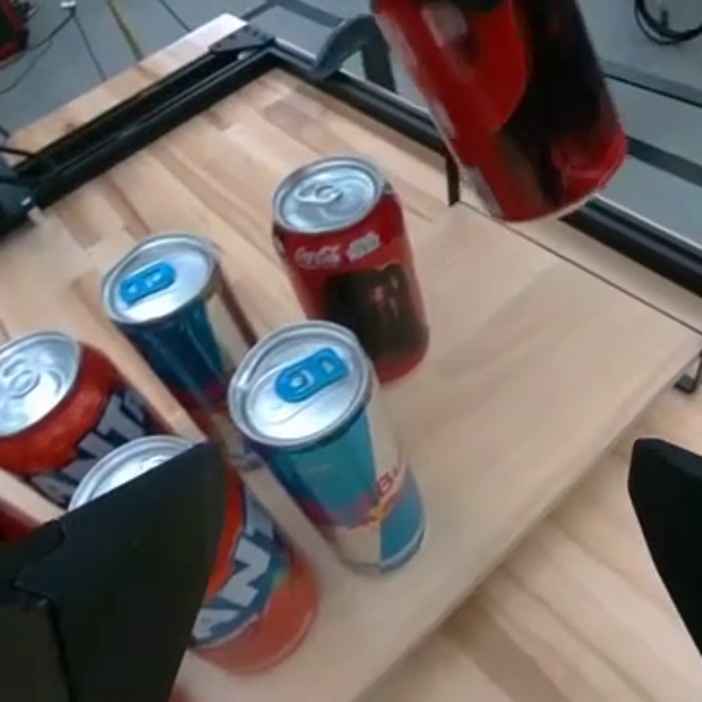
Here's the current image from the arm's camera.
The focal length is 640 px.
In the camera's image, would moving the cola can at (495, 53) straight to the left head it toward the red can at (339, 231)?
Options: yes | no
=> yes
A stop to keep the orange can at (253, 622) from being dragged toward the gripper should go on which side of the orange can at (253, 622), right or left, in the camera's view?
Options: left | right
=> right
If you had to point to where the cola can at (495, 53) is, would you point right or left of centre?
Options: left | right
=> right
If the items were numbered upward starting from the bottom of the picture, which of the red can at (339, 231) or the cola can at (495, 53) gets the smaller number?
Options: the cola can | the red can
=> the red can
